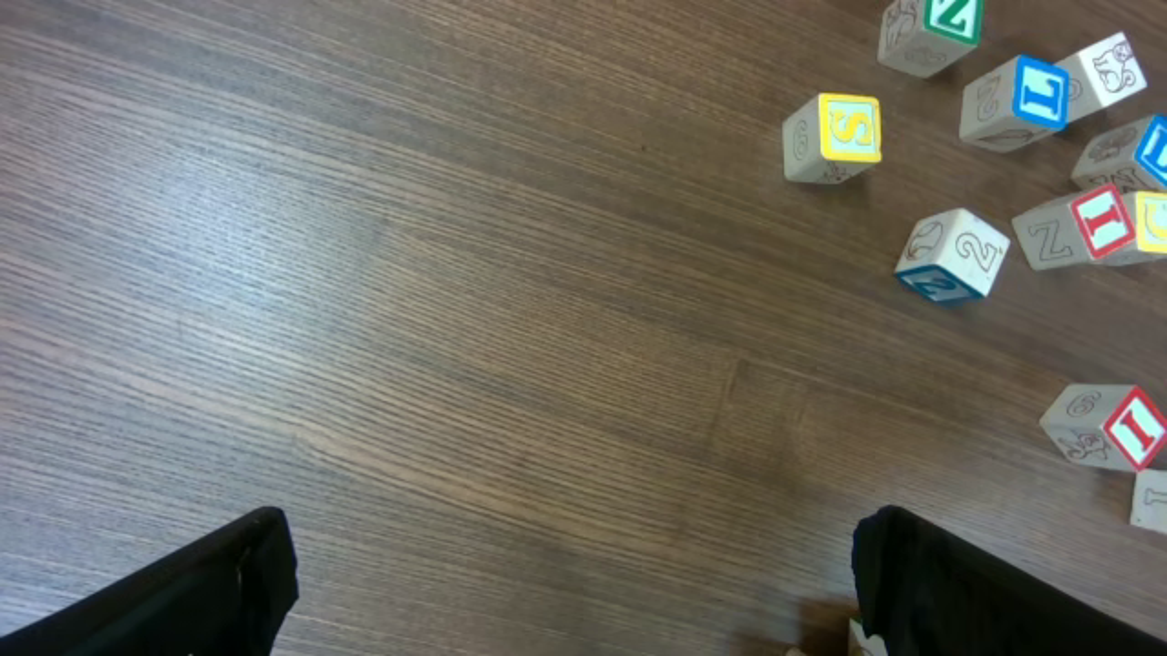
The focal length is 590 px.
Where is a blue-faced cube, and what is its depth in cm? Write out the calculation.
Pixel: (954, 252)
Edges: (932, 299), (973, 216)
Size in pixels = sqrt((973 - 932)**2 + (299 - 216)**2) = 93 px
Actual size ~ 4.1 cm
Depth = focal length * actual size / size in pixels = 590 * 4.1 / 93 = 26.0 cm
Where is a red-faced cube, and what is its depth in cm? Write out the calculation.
Pixel: (1104, 425)
Edges: (1103, 385), (1103, 467)
Size in pixels = 467 - 385 = 82 px
Actual size ~ 3.9 cm
Depth = focal length * actual size / size in pixels = 590 * 3.9 / 82 = 28.1 cm
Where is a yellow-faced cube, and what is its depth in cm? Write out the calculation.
Pixel: (832, 135)
Edges: (783, 138), (879, 138)
Size in pixels = 879 - 783 = 96 px
Actual size ~ 4.1 cm
Depth = focal length * actual size / size in pixels = 590 * 4.1 / 96 = 25.2 cm
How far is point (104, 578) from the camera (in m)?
0.215
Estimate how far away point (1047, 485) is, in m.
0.294
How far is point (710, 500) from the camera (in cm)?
26.1
